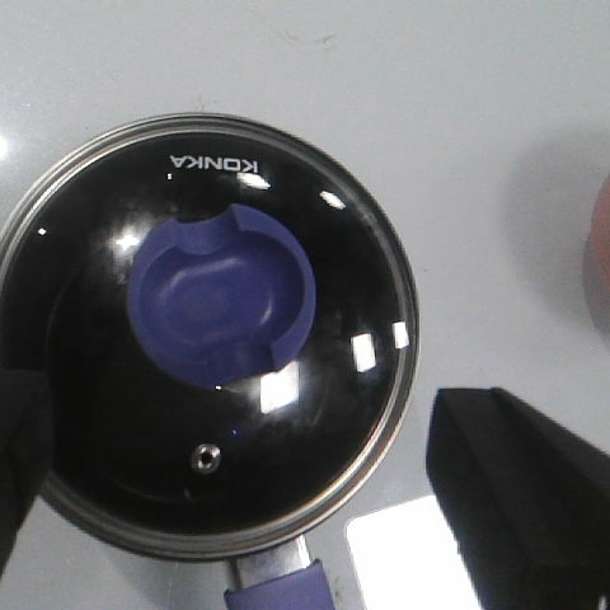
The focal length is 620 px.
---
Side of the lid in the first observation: left.
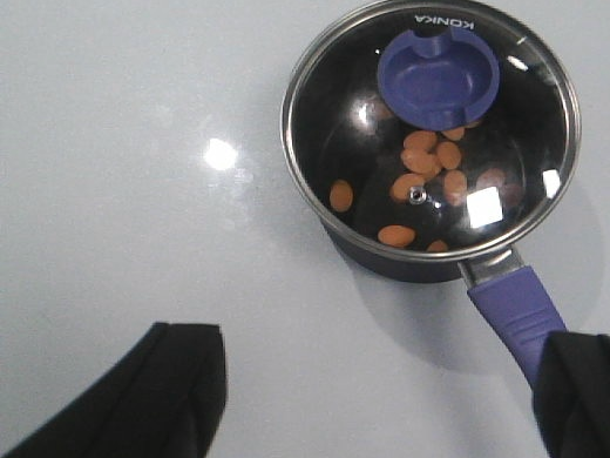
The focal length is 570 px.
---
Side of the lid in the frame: right.
